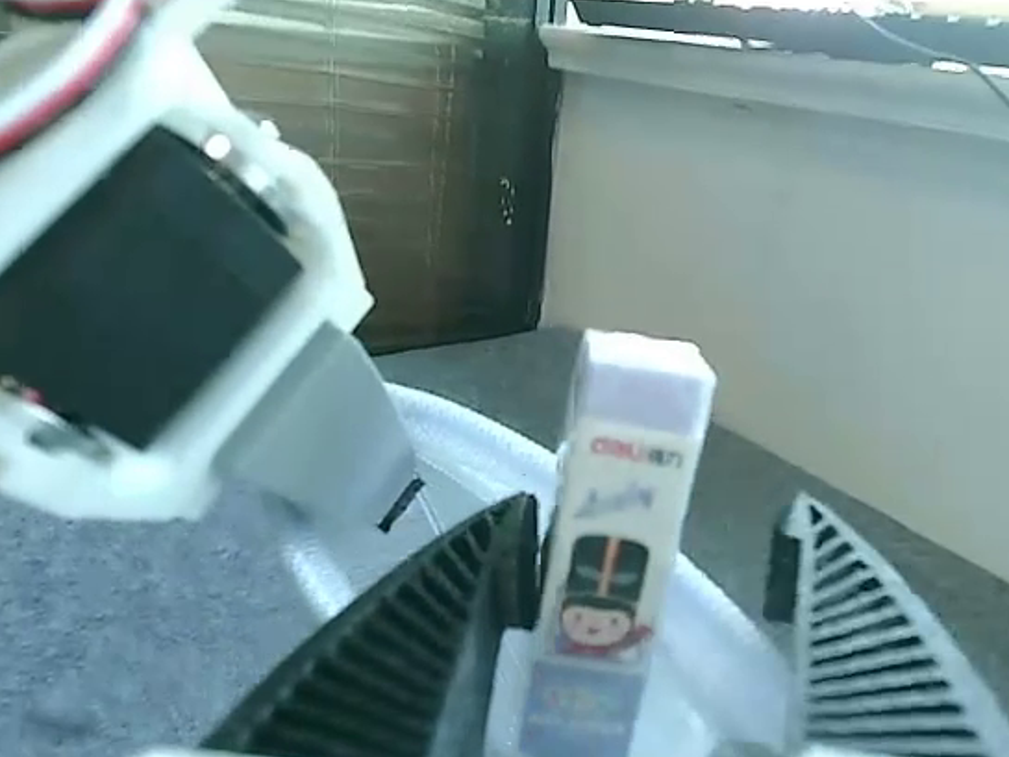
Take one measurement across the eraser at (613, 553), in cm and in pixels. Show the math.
Actual span ≈ 1.8 cm
Edges: (549, 540), (673, 565)
Span in pixels = √((673 − 549)² + (565 − 540)²) = 126 px
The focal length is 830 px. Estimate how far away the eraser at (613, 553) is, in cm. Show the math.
Depth = focal length × actual span / span in pixels = 830 × 1.8 / 126 = 11.9 cm
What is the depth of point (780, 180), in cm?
54.9
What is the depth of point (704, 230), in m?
0.61
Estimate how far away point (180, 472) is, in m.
0.11
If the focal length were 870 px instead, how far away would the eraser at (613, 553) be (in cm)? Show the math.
Depth = focal length × actual span / span in pixels = 870 × 1.8 / 126 = 12.4 cm
